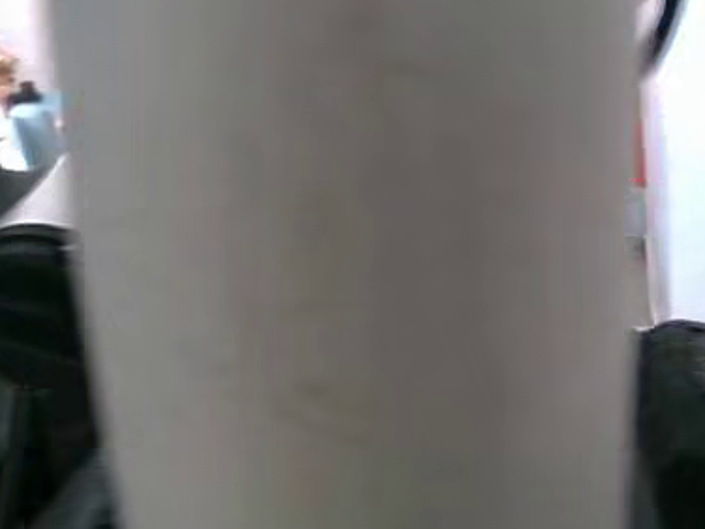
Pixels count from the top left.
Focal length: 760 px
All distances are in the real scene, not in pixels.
measured distance point (696, 368) to point (664, 473):
12mm.
viewer distance to point (293, 14):
46mm.
far object point (225, 23) vs point (696, 368):
Point (696, 368).
